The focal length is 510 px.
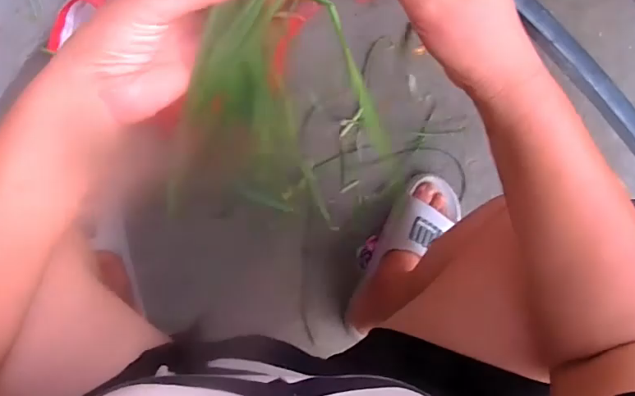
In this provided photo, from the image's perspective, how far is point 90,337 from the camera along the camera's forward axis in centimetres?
38.3

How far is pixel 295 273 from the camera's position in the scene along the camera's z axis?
0.85m

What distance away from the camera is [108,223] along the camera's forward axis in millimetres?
696

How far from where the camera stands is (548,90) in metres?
0.26

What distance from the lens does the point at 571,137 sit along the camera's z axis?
0.876ft

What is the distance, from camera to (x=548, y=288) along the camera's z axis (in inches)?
12.54
